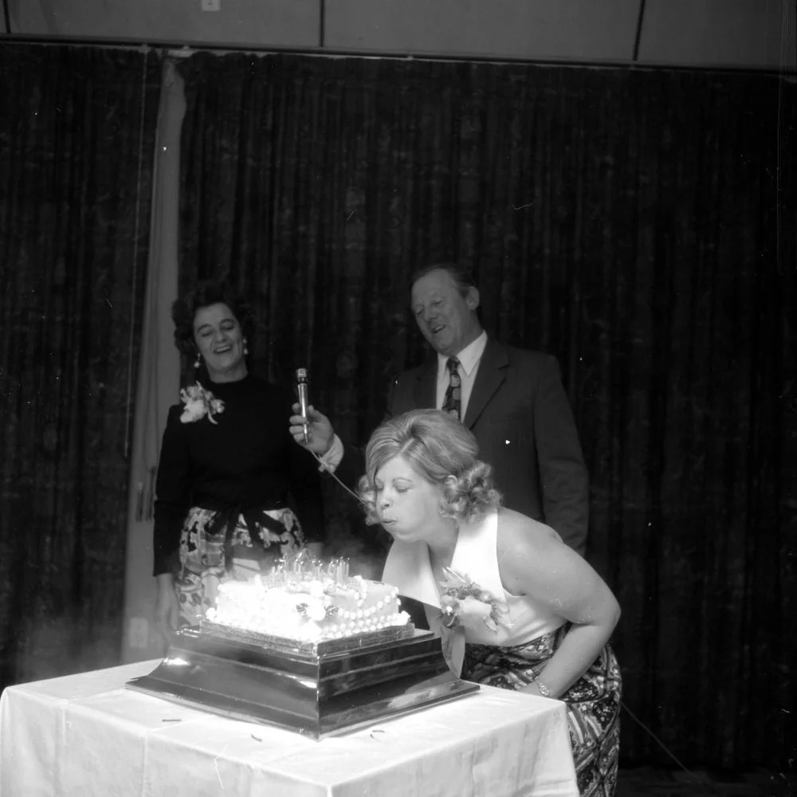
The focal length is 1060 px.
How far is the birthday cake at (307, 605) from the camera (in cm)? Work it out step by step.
Opposite edges: (217, 588), (409, 614)
Physical size: about 32.1 cm
Size in pixels = sqrt((409 - 217)^2 + (614 - 588)^2) = 194 px
Depth = focal length * physical size / size in pixels = 1060 * 32.1 / 194 = 175.4 cm
